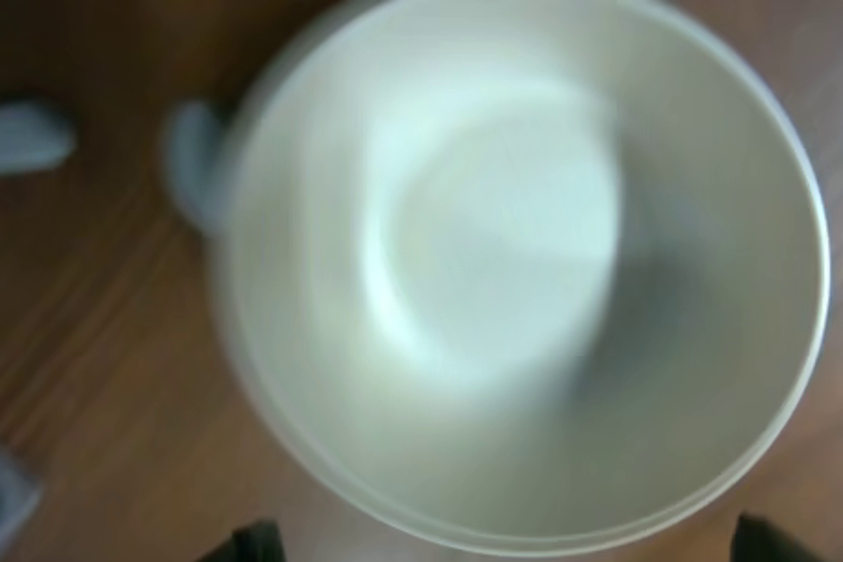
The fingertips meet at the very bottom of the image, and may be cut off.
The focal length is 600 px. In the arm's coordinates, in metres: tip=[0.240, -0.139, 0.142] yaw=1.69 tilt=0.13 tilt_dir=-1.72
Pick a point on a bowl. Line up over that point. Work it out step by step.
Bowl: pixel (521, 243)
Spot straight below the gripper: (542, 272)
Error right in the image ≈ -0.009 m
Error up in the image ≈ 0.011 m
Image right, in the arm's axes = (cos(yaw), sin(yaw)) = (cos(1.69), sin(1.69)) = (-0.119, 0.993)
Image up, in the arm's axes = (-sin(yaw), cos(yaw)) = (-0.993, -0.119)
Move = error right * image right + error up * image up = -0.009 * (-0.119, 0.993) + 0.011 * (-0.993, -0.119) = (-0.010, -0.010) m
Goal = tip + move = (0.240, -0.139) + (-0.010, -0.010) = (0.230, -0.149) m
Length of the move = sqrt((-0.010)^2 + (-0.010)^2) = 0.014 m
Already lined up (within 0.02 m)? 0.014 < 0.02, so yes
